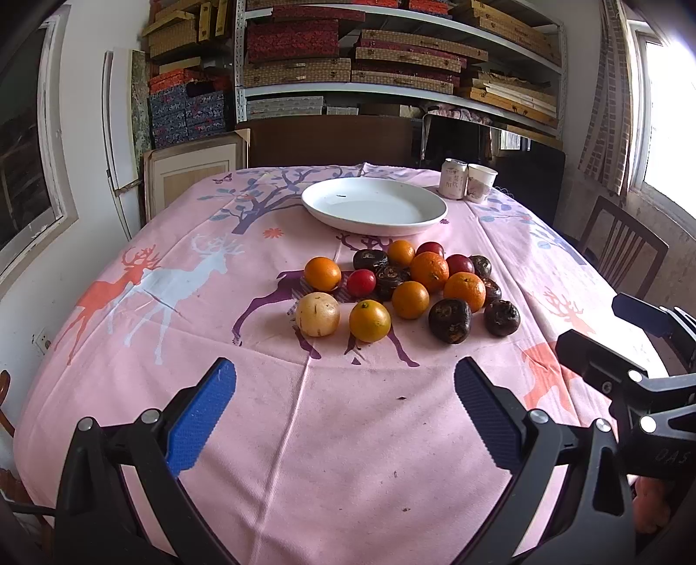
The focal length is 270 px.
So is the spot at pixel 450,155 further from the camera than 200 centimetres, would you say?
no

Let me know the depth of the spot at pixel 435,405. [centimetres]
18.2 centimetres

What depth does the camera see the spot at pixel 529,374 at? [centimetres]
19.8 centimetres

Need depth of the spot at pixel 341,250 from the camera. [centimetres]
36.3 centimetres

